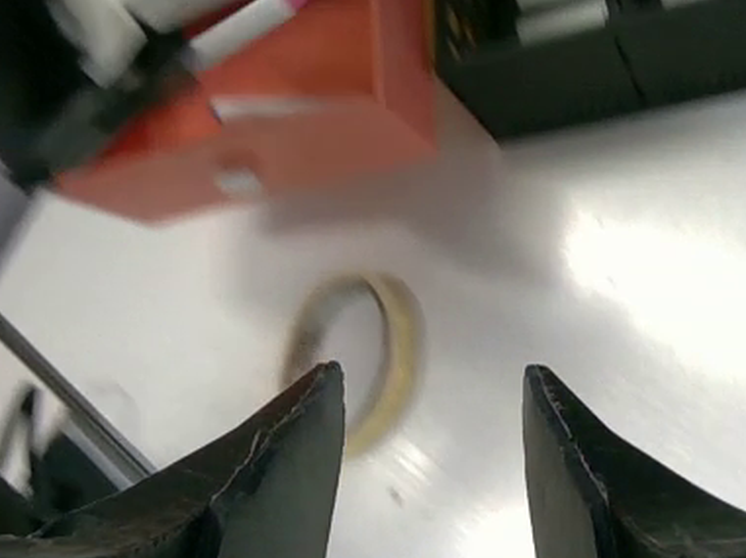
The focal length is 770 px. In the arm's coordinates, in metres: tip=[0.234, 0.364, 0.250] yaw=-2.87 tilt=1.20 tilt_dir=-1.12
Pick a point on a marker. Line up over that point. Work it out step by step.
Marker: at (255, 20)
Where the gripper would land: (668, 458)
Offset right in the image ≈ -0.083 m
Offset up in the image ≈ 0.128 m
Image right, in the arm's axes = (cos(yaw), sin(yaw)) = (cos(-2.87), sin(-2.87)) = (-0.963, -0.268)
Image up, in the arm's axes = (-sin(yaw), cos(yaw)) = (0.268, -0.963)
Move = offset right × image right + offset up × image up = -0.083 × (-0.963, -0.268) + 0.128 × (0.268, -0.963) = (0.114, -0.101) m
New position = tip + move = (0.234, 0.364) + (0.114, -0.101) = (0.348, 0.263) m
Length of the move = √(0.114² + (-0.101)²) = 0.152 m
Lined up before moving (within 0.02 m)? 0.152 ≥ 0.02, so no
